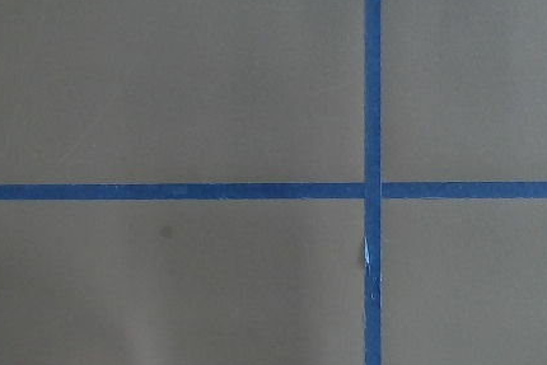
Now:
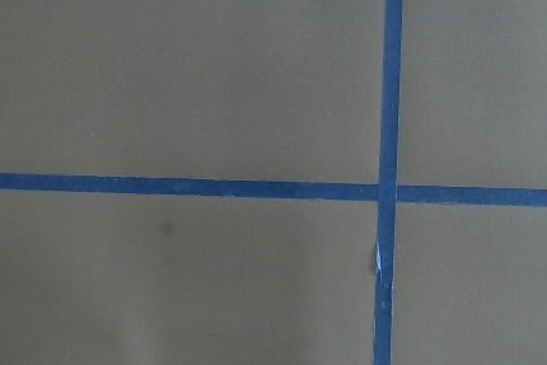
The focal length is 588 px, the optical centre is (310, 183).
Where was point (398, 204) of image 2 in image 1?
[383, 200]
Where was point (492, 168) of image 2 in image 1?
[471, 163]
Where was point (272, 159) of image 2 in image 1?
[263, 162]
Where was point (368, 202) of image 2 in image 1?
[354, 200]
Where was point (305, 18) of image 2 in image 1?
[290, 28]
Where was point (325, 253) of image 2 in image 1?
[315, 250]
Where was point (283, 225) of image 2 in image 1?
[275, 225]
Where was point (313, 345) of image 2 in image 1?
[307, 337]
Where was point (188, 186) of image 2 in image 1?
[185, 190]
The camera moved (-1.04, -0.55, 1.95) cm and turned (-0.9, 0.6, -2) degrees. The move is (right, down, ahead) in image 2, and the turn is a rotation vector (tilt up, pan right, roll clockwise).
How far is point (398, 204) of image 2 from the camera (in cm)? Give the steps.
Match in image 1: (383, 200)
Lens distortion: small
Corrected for the turn = (383, 200) rotated by (0.9, -0.6, 2) degrees = (376, 193)
Shift in x = 376 - 398 = -22 px
Pixels from centre = 376 - 310 = 66 px
Depth = (focal length * move right - pixels from centre * move ahead) / shift = (588 * (-1.04) - 66 * 1.95) / (-22) = (-611.52 - 128.7) / (-22) = -740.22 / (-22) = 33.6 cm
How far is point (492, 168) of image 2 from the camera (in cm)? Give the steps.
Match in image 1: (471, 163)
Lens distortion: small
Corrected for the turn = (471, 163) rotated by (0.9, -0.6, 2) degrees = (465, 159)
Shift in x = 465 - 492 = -27 px
Pixels from centre = 465 - 310 = 155 px
Depth = (focal length * move right - pixels from centre * move ahead) / shift = (588 * (-1.04) - 155 * 1.95) / (-27) = (-611.52 - 302.25) / (-27) = -913.77 / (-27) = 33.8 cm
